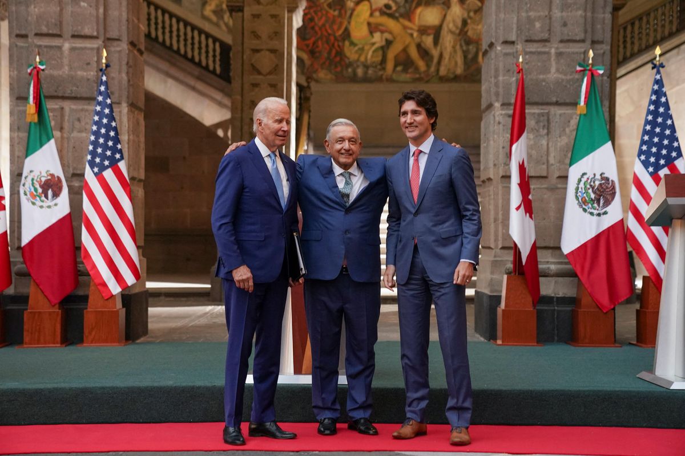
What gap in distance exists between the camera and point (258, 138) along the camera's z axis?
4094mm

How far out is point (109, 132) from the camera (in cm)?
637

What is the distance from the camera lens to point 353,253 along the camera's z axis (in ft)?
13.5

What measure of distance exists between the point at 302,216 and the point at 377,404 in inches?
48.4

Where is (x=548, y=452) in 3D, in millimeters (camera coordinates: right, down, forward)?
(1055, 1154, 3906)

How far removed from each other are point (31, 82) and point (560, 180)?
4.62m

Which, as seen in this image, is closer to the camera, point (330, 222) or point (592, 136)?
point (330, 222)

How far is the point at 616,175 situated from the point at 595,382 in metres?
2.27

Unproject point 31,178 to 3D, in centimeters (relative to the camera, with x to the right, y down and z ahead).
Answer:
(-256, -41, 629)

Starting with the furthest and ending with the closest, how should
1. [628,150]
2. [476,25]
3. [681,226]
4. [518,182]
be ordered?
[476,25] → [628,150] → [518,182] → [681,226]

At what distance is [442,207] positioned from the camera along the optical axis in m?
4.07

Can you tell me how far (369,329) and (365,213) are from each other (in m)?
0.63

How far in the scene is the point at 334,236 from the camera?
4.12 metres

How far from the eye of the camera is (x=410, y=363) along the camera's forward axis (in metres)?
4.09

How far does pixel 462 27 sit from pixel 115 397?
15.8 meters

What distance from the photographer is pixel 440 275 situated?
4.04 m

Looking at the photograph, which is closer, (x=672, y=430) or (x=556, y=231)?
(x=672, y=430)

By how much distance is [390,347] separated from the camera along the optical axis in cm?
632

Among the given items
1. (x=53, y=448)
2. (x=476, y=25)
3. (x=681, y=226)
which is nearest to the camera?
(x=53, y=448)

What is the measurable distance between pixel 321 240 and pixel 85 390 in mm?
1726

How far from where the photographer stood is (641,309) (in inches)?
260

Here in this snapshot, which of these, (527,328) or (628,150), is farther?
(628,150)

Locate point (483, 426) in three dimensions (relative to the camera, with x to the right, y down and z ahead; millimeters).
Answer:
(836, 1177, 4508)
